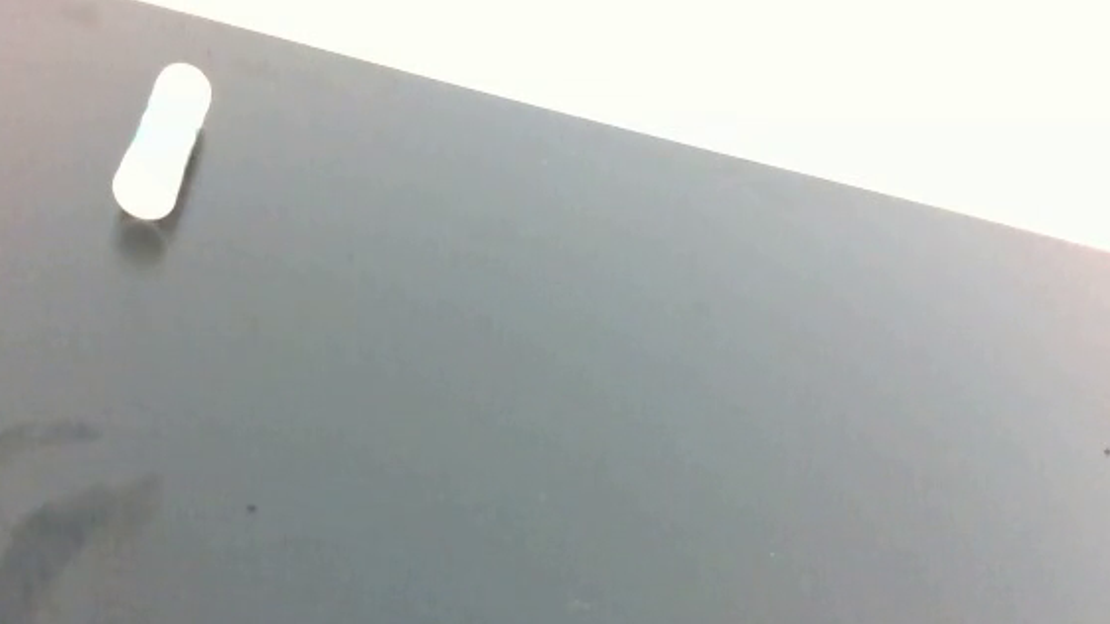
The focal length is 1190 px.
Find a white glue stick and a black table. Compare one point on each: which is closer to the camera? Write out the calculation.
White glue stick: pixel (162, 141), depth ≈ 44.1 cm
Black table: pixel (484, 500), depth ≈ 35.2 cm
Comparison: 35.2 < 44.1
Answer: black table
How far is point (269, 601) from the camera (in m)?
0.300
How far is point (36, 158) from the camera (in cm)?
42.8
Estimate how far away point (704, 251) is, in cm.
52.0
